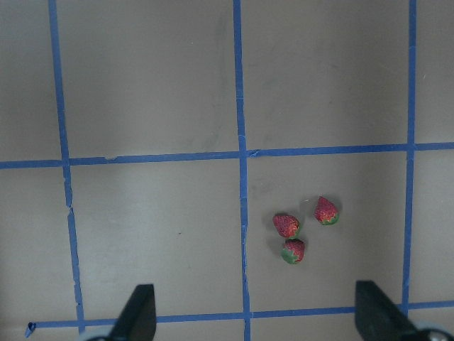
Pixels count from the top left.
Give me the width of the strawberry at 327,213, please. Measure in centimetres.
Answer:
3.2cm.
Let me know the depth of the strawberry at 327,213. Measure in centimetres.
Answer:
44.2cm.
